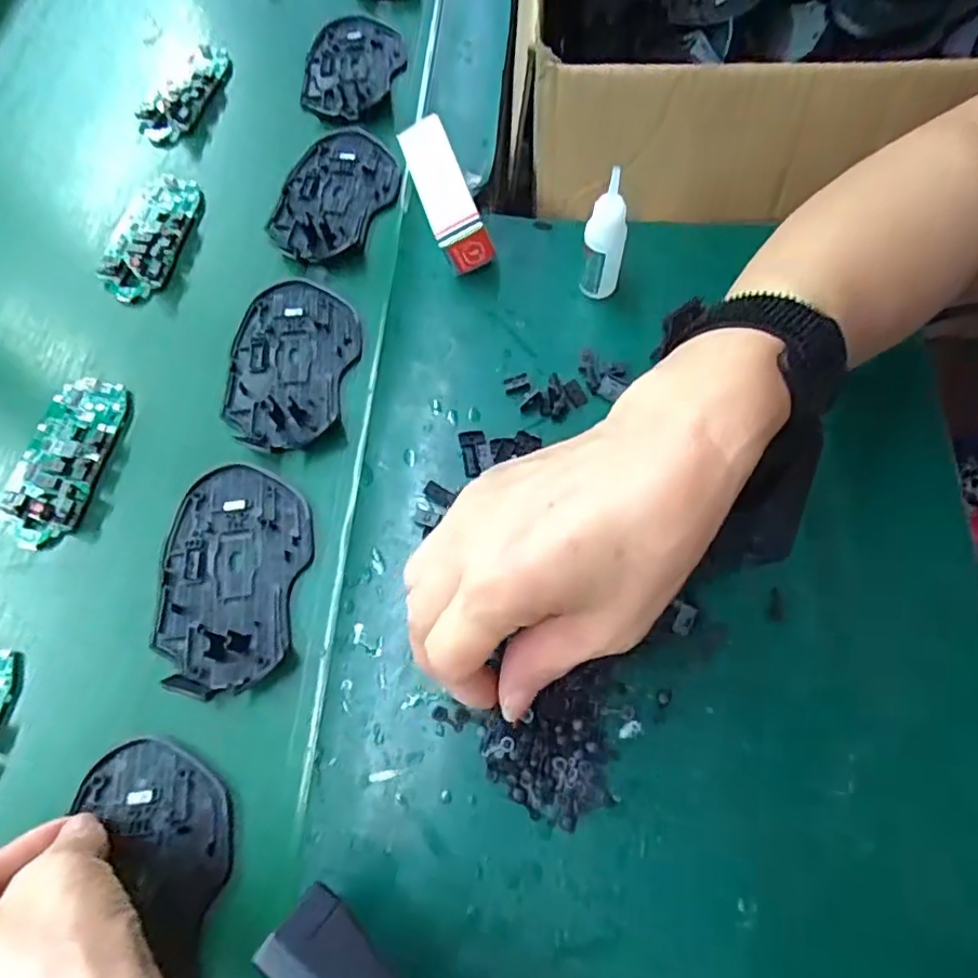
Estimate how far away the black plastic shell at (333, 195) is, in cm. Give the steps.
Edge pixels: (376, 139), (289, 257)
Actual size ≈ 9.7 cm
Size in pixels = √((376 - 289)² + (257 - 139)²) = 147 px
Focal length ≈ 620 px
Depth = focal length × actual size / size in pixels = 620 × 9.7 / 147 = 40.9 cm
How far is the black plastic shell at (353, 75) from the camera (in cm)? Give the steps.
Edge pixels: (353, 15), (353, 123)
Actual size ≈ 8.1 cm
Size in pixels = 123 - 15 = 108 px
Depth = focal length × actual size / size in pixels = 620 × 8.1 / 108 = 46.5 cm
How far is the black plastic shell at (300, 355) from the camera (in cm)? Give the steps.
Edge pixels: (318, 286), (261, 450)
Actual size ≈ 9.9 cm
Size in pixels = √((318 - 261)² + (450 - 286)²) = 174 px
Depth = focal length × actual size / size in pixels = 620 × 9.9 / 174 = 35.3 cm
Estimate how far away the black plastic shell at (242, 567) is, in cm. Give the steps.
Edge pixels: (260, 469), (203, 700)
Actual size ≈ 11.7 cm
Size in pixels = √((260 - 203)² + (700 - 469)²) = 238 px
Depth = focal length × actual size / size in pixels = 620 × 11.7 / 238 = 30.5 cm
